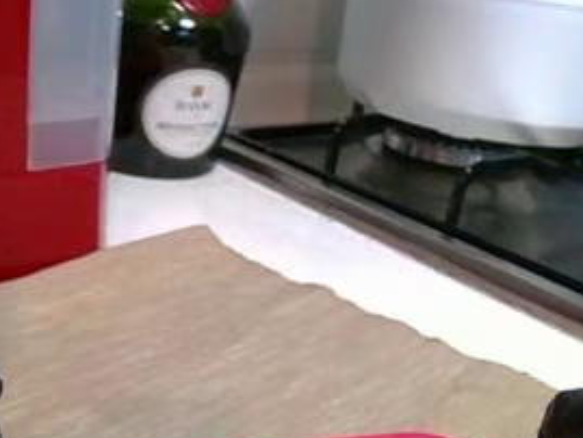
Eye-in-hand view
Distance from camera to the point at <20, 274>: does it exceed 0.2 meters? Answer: yes
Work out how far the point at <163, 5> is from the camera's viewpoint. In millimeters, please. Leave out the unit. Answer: 498
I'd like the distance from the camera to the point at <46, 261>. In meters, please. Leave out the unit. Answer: 0.361
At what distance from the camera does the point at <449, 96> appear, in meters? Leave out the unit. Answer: 0.528
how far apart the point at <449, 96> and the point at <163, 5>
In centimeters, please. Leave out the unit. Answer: 17.1
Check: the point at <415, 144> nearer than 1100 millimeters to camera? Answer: yes
